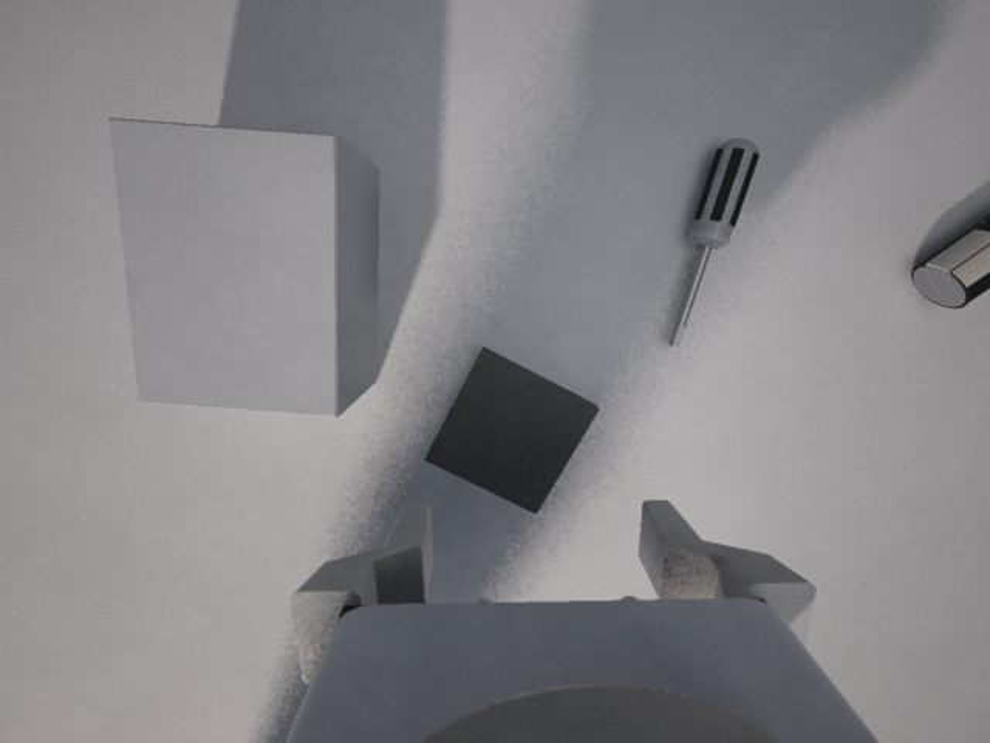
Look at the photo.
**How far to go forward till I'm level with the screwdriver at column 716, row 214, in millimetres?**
75 millimetres

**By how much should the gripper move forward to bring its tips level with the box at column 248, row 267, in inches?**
1.4 inches

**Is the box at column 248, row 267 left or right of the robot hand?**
Left

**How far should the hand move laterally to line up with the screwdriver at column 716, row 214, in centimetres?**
Right by 8.3 centimetres

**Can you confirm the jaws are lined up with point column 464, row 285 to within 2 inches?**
No

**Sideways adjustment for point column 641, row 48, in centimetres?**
Right by 5.1 centimetres

